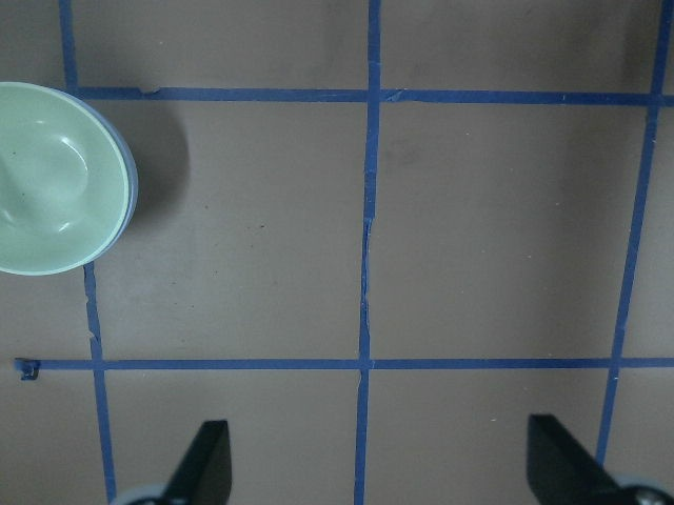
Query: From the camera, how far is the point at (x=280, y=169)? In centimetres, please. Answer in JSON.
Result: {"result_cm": 41.5}
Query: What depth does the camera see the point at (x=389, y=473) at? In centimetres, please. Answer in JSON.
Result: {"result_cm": 48.6}
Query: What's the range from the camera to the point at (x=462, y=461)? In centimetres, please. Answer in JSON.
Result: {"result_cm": 48.5}
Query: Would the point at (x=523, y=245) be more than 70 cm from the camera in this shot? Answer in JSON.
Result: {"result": false}
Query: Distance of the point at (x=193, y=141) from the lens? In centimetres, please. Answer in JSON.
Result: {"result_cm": 40.9}
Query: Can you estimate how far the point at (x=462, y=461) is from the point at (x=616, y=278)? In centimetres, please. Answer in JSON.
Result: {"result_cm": 22.8}
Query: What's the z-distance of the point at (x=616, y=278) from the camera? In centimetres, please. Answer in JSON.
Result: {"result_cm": 44.3}
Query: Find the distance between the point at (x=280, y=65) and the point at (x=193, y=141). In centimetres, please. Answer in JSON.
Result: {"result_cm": 9.6}
